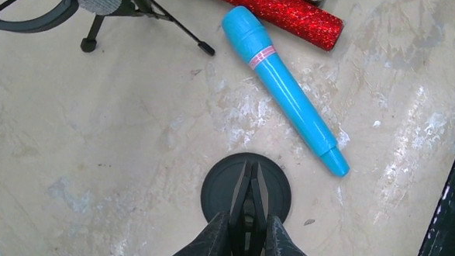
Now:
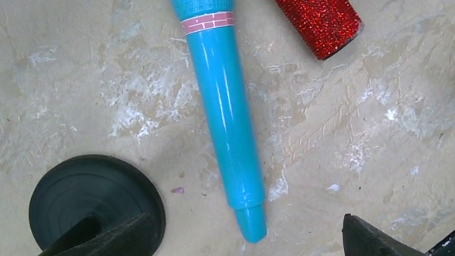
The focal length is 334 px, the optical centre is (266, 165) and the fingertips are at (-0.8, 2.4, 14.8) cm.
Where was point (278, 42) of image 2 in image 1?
[302, 55]
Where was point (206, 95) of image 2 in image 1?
[276, 94]
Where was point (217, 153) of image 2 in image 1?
[296, 126]
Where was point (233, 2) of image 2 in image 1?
[271, 41]
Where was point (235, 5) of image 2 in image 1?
[272, 42]
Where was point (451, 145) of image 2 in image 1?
[434, 65]
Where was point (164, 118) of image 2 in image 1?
[256, 126]
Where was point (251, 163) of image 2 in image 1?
[318, 120]
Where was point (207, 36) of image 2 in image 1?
[266, 61]
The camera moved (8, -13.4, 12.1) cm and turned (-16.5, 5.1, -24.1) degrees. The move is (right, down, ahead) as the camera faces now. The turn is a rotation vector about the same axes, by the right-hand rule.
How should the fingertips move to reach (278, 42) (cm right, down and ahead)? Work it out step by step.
Same point in image 1: (302, 55)
Lens distortion: small
With the camera's turn undone = (302, 55) rotated by (16.5, -5.1, 24.1) degrees = (345, -38)
Shift in y = -38 − 42 = -80 px
Pixels from centre = -38 − 165 = -203 px
Depth = (focal length × move down − pixels from centre × move ahead) ÷ shift = (334 × (-13.4) − (-203) × 12.1) ÷ (-80) = (-4475.6 − (-2456.3)) ÷ (-80) = -2019.3 ÷ (-80) = 25.2 cm
Right of the camera = (x − centre x) × depth ÷ focal length = (278 − 266) × 25.2 ÷ 334 = 0.9 cm
Down from the camera = (y − centre y) × depth ÷ focal length = (42 − 165) × 25.2 ÷ 334 = -9.3 cm
Offset = (right, down, depth) − fingertips = (0.9, -9.3, 25.2) − (-0.8, 2.4, 14.8) = (1.7, -11.7, 10.4) cm
Would closing now pinch that exact spot? no
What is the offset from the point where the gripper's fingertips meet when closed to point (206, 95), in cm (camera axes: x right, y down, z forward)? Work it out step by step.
Same point in image 1: (276, 94)
Lens distortion: small
With the camera's turn undone = (276, 94) rotated by (16.5, -5.1, 24.1) degrees = (299, -7)
Shift in y = -7 − 95 = -102 px
Pixels from centre = -7 − 165 = -172 px
Depth = (focal length × move down − pixels from centre × move ahead) ÷ shift = (334 × (-13.4) − (-172) × 12.1) ÷ (-102) = (-4475.6 − (-2081.2)) ÷ (-102) = -2394.4 ÷ (-102) = 23.5 cm
Right of the camera = (x − centre x) × depth ÷ focal length = (206 − 266) × 23.5 ÷ 334 = -4.2 cm
Down from the camera = (y − centre y) × depth ÷ focal length = (95 − 165) × 23.5 ÷ 334 = -4.9 cm
Offset = (right, down, depth) − fingertips = (-4.2, -4.9, 23.5) − (-0.8, 2.4, 14.8) = (-3.4, -7.3, 8.7) cm
Would closing now pinch that exact spot? no
